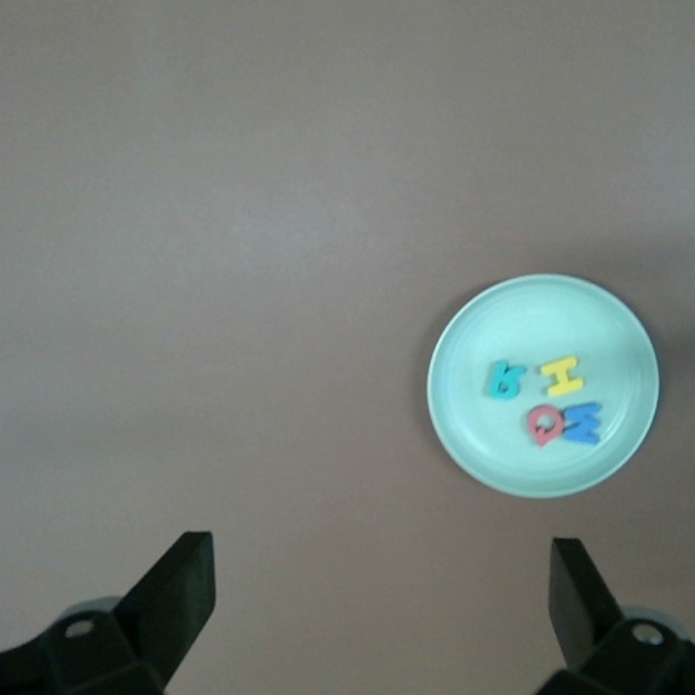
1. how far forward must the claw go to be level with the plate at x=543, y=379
Around 35.8 cm forward.
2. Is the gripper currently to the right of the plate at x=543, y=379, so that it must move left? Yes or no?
no
